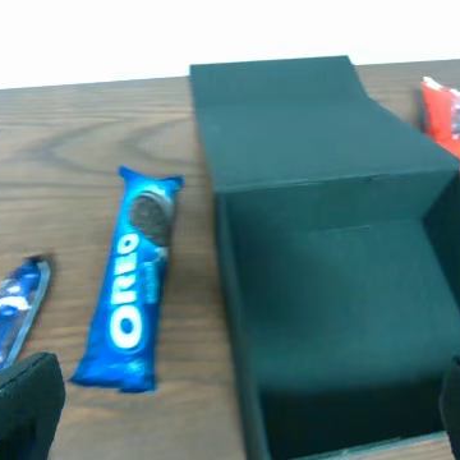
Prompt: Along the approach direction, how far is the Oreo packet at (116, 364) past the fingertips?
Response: Approx. 5 in

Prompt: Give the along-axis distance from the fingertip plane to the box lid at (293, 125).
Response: Approx. 13 in

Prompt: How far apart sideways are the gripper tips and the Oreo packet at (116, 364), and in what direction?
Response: Left: 4 in

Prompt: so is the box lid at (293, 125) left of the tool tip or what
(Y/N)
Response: N

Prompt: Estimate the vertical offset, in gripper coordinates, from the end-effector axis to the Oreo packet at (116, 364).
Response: Down: 5 in

